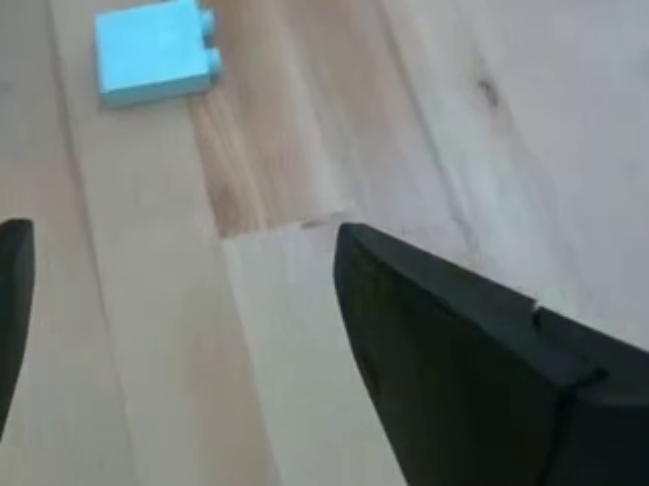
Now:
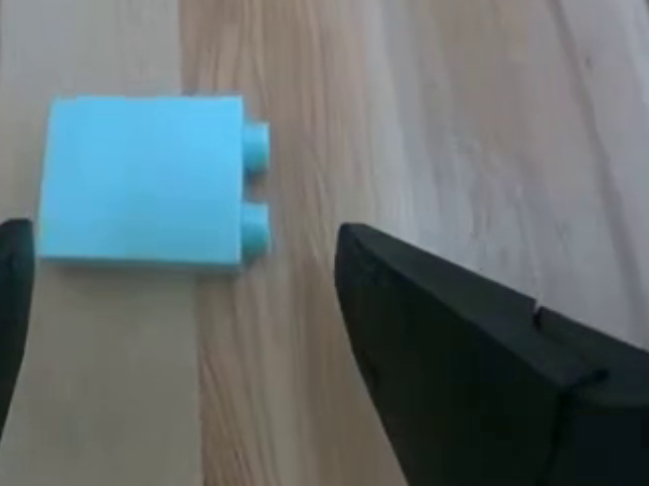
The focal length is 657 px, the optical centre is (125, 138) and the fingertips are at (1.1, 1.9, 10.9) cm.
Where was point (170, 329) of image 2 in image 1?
[176, 132]
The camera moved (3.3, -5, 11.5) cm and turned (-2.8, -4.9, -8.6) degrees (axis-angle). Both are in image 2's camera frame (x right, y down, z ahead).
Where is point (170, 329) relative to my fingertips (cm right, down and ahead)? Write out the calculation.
In image 1: (176, 132)
Lens distortion: small
Corrected for the turn = (176, 132) rotated by (2.8, 4.9, 8.6) degrees = (236, 112)
Shift in y = 112 − 329 = -217 px
Pixels from centre = 112 − 138 = -26 px
Depth = (focal length × move down − pixels from centre × move ahead) ÷ shift = (657 × (-5) − (-26) × 11.5) ÷ (-217) = (-3285 − (-299)) ÷ (-217) = -2986 ÷ (-217) = 13.8 cm
Right of the camera = (x − centre x) × depth ÷ focal length = (170 − 125) × 13.8 ÷ 657 = 0.9 cm
Down from the camera = (y − centre y) × depth ÷ focal length = (329 − 138) × 13.8 ÷ 657 = 4.0 cm
Offset = (right, down, depth) − fingertips = (0.9, 4.0, 13.8) − (1.1, 1.9, 10.9) = (-0.2, 2.1, 2.9) cm
Would the fingertips close on that exact spot? no
